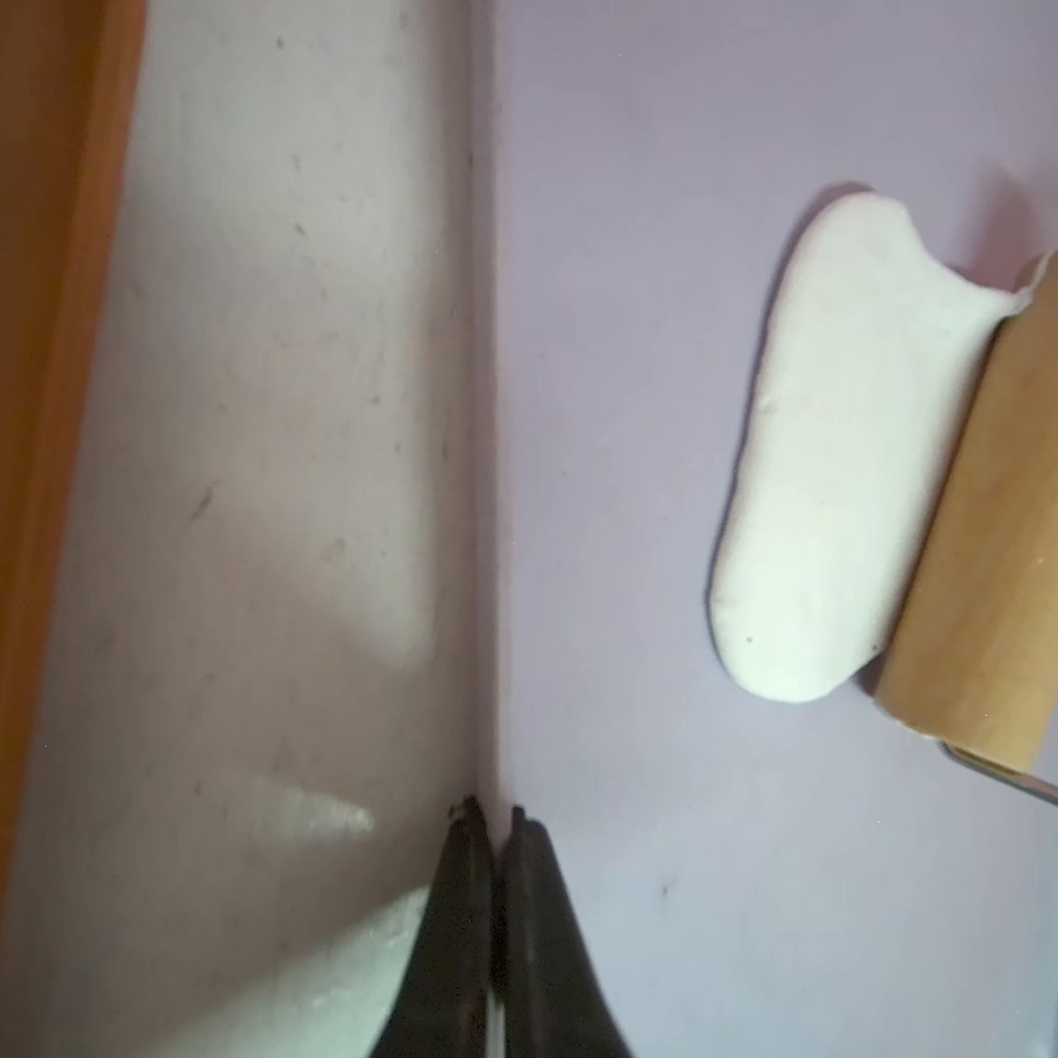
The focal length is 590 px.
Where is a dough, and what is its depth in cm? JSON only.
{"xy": [878, 332], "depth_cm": 12.3}
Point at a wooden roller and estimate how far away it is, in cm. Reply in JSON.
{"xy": [1054, 438], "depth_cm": 12.8}
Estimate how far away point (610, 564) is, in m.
0.10
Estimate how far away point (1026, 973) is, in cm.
20.7
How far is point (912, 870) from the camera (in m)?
0.16
